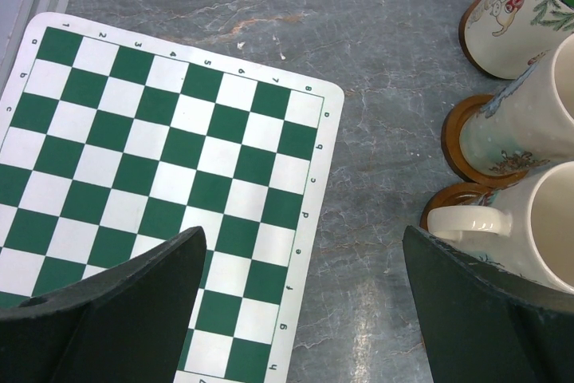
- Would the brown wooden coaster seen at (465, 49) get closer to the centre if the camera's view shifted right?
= yes
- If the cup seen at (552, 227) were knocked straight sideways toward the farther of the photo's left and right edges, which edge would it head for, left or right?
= left
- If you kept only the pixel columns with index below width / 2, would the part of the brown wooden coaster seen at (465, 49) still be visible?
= no
